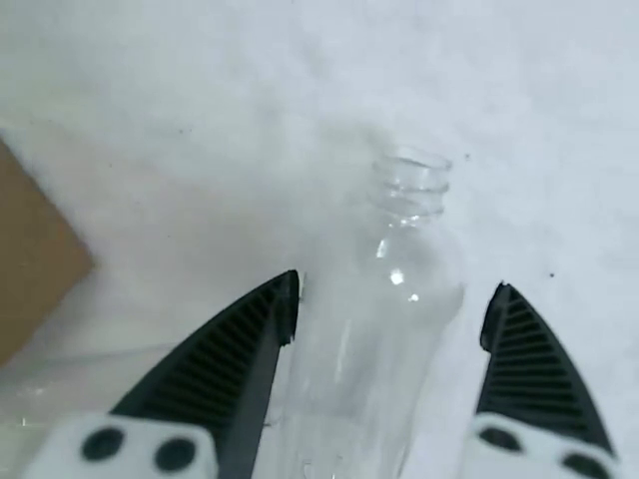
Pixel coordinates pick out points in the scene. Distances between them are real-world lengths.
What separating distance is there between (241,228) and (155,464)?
0.260 ft

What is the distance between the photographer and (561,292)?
14.3 cm

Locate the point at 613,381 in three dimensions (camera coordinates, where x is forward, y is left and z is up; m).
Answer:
(0.157, -0.100, -0.049)

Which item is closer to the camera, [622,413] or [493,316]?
[493,316]

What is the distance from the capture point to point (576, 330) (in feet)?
0.489

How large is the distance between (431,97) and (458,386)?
3.97 inches

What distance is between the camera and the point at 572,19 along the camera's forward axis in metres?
0.111

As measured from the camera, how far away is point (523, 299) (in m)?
0.119

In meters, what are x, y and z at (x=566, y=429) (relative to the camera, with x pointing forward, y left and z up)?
(0.078, -0.041, -0.033)

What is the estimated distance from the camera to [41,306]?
12.0 centimetres

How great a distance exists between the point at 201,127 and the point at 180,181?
0.059 feet

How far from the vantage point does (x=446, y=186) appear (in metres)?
0.130

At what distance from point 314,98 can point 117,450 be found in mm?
92

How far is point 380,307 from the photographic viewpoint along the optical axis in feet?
0.470

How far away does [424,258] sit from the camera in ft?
0.457

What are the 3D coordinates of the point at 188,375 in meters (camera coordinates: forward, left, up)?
(0.093, 0.029, -0.028)

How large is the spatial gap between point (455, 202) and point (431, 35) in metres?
0.046

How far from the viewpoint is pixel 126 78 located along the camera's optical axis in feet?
0.397

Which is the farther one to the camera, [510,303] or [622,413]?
[622,413]

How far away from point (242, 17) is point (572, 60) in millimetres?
84
